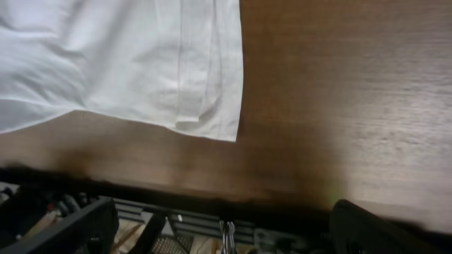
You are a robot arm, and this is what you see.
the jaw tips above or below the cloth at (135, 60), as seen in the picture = Below
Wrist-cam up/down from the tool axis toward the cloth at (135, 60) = Up
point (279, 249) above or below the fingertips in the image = Below
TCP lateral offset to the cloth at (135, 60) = Left: 9 centimetres
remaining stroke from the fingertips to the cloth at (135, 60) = 16 centimetres
